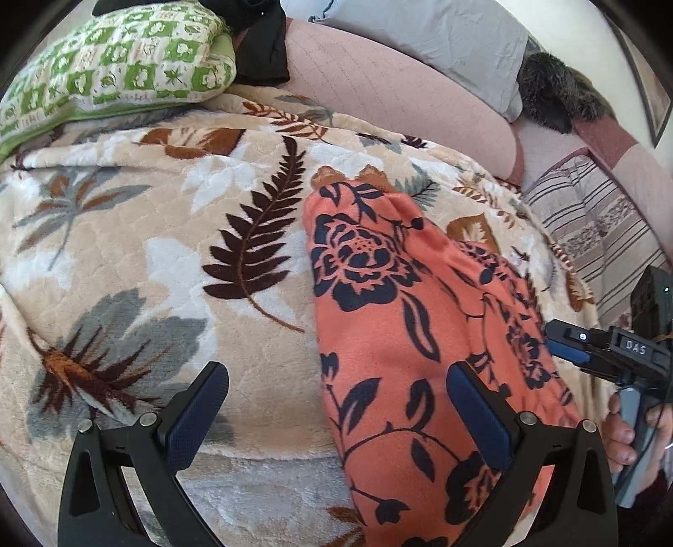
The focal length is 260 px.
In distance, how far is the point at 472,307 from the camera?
6.47 inches

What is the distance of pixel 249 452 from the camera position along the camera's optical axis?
0.346ft

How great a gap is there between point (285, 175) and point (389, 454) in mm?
262

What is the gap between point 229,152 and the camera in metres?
0.239

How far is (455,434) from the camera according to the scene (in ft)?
0.320

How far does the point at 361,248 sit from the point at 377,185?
0.068 m

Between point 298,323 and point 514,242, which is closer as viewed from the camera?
point 298,323

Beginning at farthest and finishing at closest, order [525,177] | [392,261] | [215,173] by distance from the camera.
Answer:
[525,177]
[215,173]
[392,261]

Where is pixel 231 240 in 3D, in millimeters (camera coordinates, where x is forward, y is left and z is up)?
(185, 79, 37)

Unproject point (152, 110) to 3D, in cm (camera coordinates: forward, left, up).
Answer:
(23.0, 25.9, 25.4)

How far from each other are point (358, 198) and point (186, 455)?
17.2 cm

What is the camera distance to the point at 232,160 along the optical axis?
0.228 metres

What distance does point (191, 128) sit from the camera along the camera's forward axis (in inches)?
8.80

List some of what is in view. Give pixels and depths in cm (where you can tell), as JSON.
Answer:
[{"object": "pink quilted cushion", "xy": [400, 93], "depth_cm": 38.2}, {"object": "green-and-white checked pillow", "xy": [122, 63]}, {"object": "black cloth", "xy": [265, 42]}]

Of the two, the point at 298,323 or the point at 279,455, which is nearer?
the point at 279,455

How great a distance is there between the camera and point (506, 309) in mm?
183

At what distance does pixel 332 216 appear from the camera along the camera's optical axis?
164mm

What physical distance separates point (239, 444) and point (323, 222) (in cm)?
13.9
